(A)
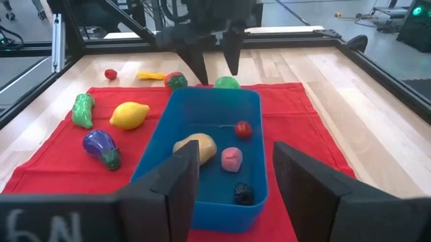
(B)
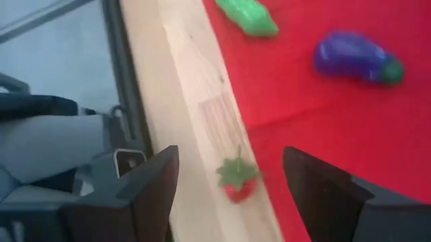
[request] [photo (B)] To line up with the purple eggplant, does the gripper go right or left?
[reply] Right
